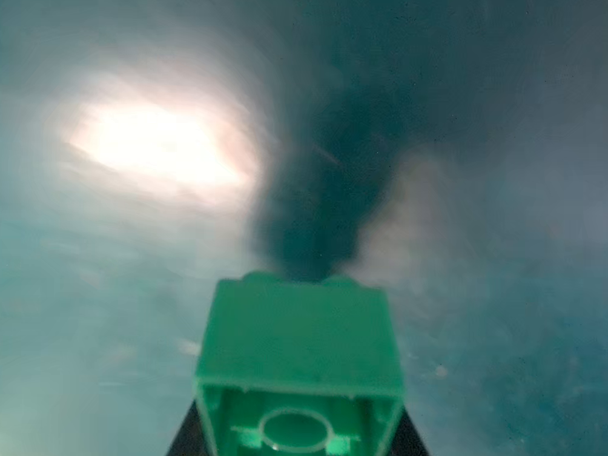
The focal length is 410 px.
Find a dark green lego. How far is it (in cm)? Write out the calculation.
Position in the image: (299, 373)
Endpoints: (199, 410), (398, 420)
Span in pixels = sqrt((398 - 199)**2 + (420 - 410)**2) = 199 px
True span ~ 3.2 cm
Distance from the camera = focal length * true span / span in pixels = 410 * 3.2 / 199 = 6.6 cm
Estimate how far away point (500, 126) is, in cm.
9.7
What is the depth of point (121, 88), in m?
0.102
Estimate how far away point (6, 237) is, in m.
0.128
